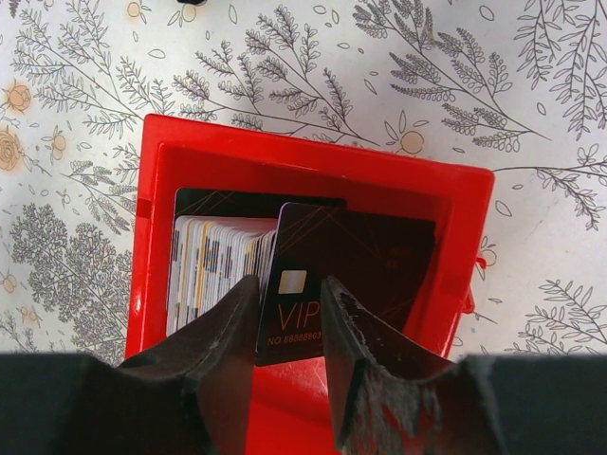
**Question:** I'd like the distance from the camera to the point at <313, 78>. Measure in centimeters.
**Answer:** 20.4 cm.

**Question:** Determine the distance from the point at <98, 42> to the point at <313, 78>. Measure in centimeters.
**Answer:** 13.8 cm.

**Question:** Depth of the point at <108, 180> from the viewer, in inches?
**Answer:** 9.9 in.

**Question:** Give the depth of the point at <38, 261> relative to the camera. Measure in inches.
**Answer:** 11.1 in.

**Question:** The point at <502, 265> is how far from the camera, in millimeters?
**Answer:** 189 mm.

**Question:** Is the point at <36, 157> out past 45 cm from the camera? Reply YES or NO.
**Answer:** NO.

